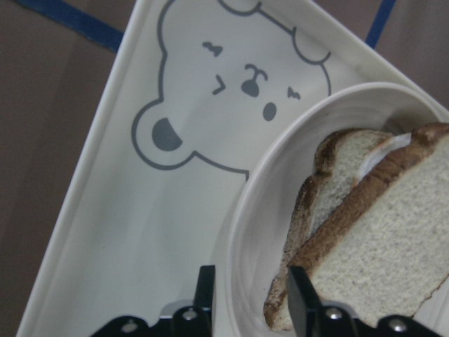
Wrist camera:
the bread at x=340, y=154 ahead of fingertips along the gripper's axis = 0.7 in
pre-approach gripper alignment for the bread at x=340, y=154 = right 1.9 in and up 2.5 in
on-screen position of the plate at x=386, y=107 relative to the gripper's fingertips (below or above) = above
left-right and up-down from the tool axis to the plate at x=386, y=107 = right 3.2 in and up 3.6 in
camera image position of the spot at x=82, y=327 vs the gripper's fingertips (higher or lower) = lower
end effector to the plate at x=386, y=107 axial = 1.4 in
